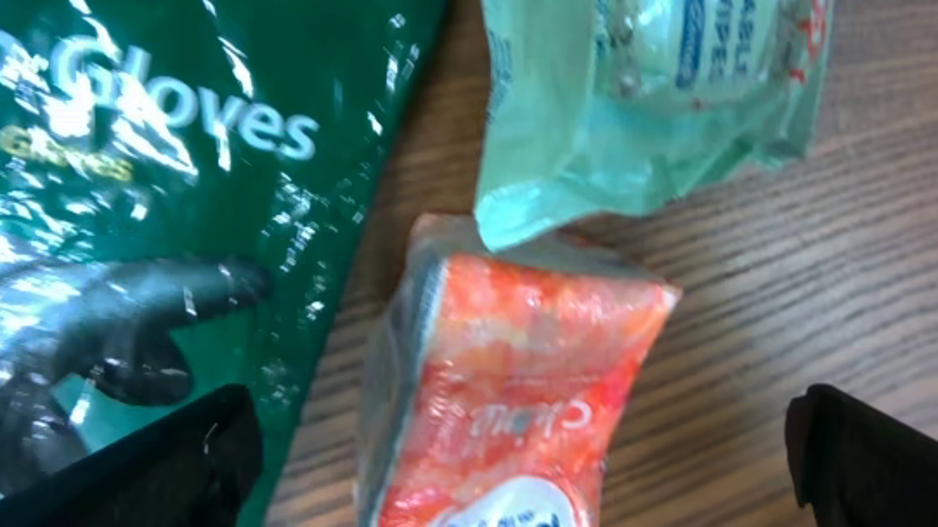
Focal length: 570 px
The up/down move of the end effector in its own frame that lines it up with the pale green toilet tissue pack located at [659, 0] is 2.5 in up.
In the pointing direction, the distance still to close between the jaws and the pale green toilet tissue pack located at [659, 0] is 0.8 in.
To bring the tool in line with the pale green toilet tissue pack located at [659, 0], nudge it right.
